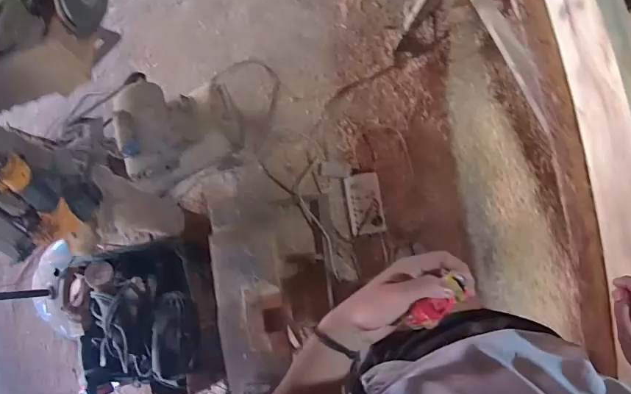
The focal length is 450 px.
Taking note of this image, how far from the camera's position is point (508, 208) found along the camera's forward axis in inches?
53.67

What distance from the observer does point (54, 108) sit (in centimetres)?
182.9

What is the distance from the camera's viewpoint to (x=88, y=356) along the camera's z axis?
132.4cm

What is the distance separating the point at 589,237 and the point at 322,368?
0.582 m

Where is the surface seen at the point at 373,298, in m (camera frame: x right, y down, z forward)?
(0.056, 0.102, 0.444)

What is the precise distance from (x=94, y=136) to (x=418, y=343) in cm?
68.9

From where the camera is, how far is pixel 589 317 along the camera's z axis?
706 mm

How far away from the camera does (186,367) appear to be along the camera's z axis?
1.213m

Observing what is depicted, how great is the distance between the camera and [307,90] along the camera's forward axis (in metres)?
1.601

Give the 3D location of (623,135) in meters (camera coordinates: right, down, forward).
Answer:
(0.472, -0.098, 0.581)

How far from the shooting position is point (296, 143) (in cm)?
159.6

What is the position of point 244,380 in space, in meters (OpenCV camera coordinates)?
(-0.197, 0.452, 1.062)

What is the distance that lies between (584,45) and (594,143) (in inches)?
7.12

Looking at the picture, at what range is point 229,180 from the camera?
1595 millimetres

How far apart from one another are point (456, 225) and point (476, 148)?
0.269 meters

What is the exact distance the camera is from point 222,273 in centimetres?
107.8
